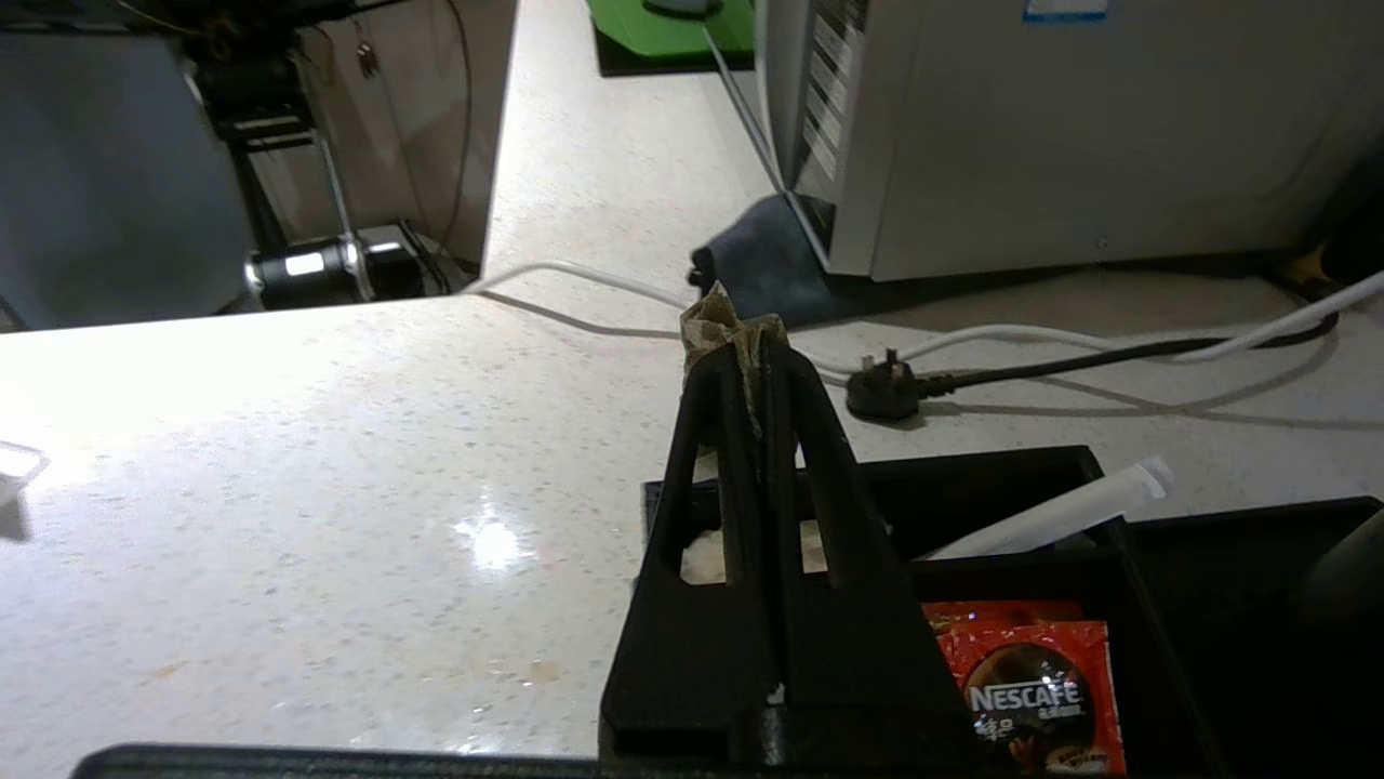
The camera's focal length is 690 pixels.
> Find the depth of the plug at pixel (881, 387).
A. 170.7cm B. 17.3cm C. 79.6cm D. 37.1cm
D.
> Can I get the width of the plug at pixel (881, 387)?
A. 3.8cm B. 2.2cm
A.
